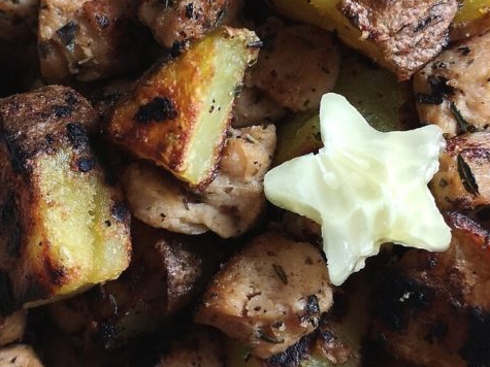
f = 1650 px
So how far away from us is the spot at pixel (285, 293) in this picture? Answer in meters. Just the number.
0.253
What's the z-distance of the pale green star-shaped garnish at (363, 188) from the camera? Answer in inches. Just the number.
9.7
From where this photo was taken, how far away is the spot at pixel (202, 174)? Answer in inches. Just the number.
10.0
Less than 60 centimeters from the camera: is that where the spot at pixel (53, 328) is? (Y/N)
Y
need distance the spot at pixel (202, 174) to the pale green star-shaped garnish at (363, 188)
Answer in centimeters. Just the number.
2.5
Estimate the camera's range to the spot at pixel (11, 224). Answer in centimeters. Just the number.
25.5
